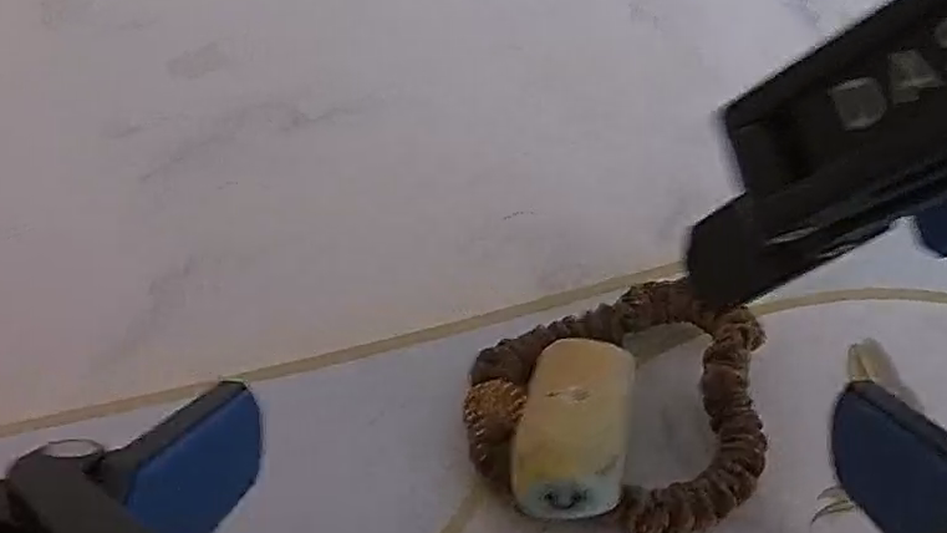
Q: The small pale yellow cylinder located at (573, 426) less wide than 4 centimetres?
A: Yes.
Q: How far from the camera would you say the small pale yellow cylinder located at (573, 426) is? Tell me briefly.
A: 18.2 centimetres or so.
